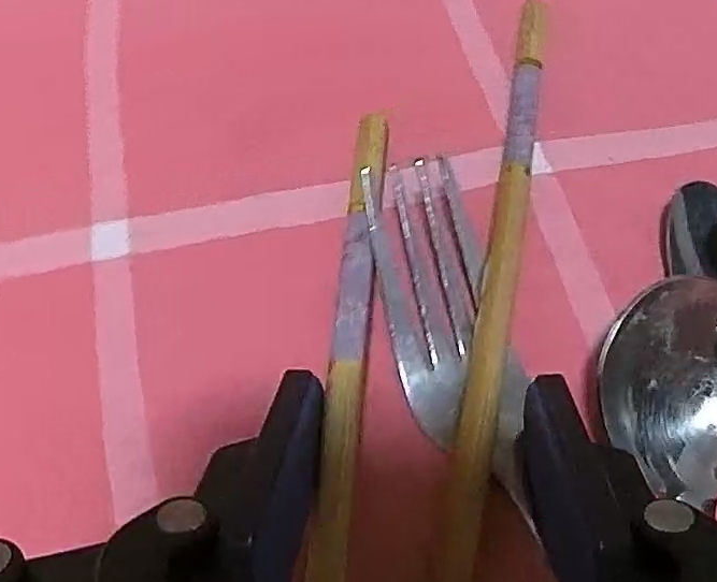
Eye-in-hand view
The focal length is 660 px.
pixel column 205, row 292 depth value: 14 cm.
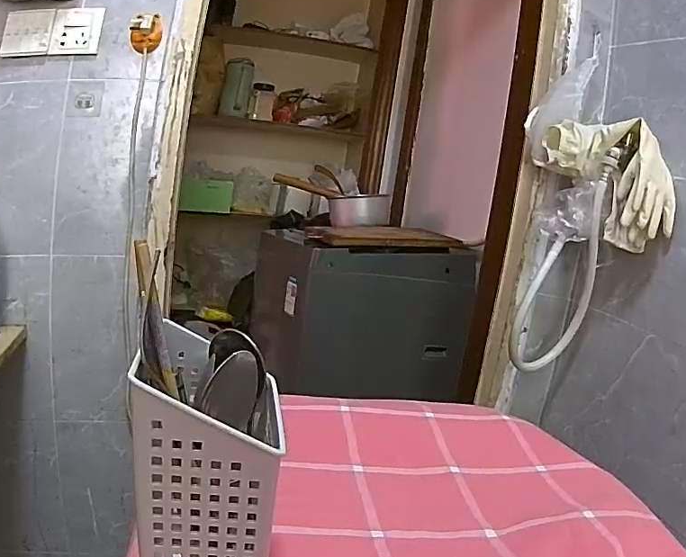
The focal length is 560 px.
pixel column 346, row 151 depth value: 237 cm.
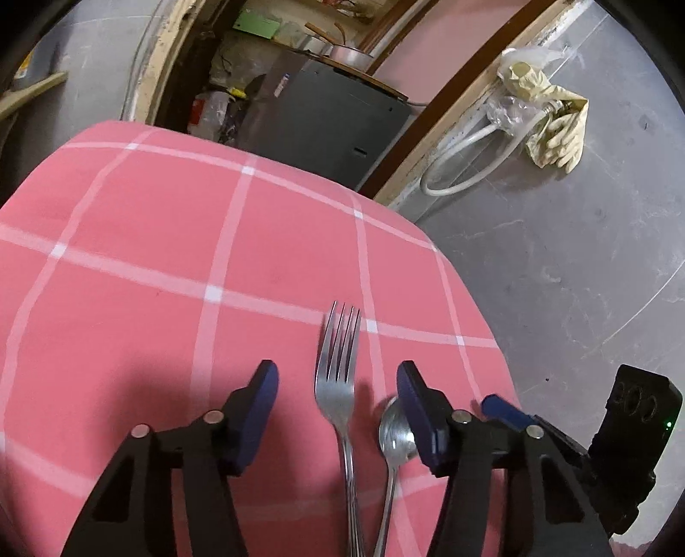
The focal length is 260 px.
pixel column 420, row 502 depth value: 11 cm.
